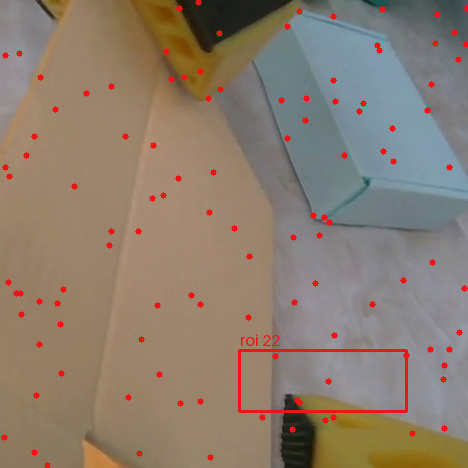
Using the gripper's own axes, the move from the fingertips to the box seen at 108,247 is 1.4 centimeters to the left, 2.4 centimeters up and 2.3 centimeters forward.
